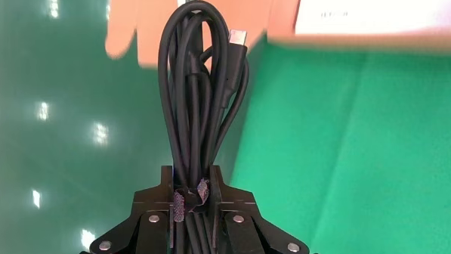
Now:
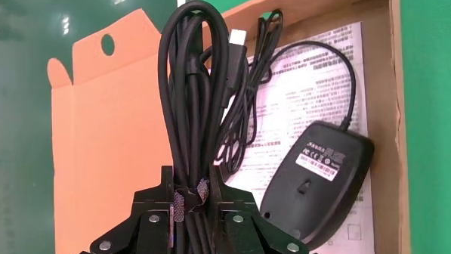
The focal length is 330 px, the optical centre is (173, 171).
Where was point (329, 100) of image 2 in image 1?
out of view
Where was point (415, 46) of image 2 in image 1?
out of view
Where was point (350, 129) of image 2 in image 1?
out of view
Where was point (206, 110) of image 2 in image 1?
moved
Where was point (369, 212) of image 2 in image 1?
out of view
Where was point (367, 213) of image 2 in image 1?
out of view
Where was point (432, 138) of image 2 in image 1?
out of view
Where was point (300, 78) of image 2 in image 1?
out of view
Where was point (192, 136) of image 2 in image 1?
moved
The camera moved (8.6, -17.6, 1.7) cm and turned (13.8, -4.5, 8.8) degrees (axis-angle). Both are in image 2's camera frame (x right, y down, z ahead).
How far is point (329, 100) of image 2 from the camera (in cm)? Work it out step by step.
Same point in image 1: out of view, so can't triangulate
Estimated depth ~ 24.3 cm
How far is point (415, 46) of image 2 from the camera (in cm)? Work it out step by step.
Same point in image 1: out of view, so can't triangulate
Estimated depth ~ 21.1 cm
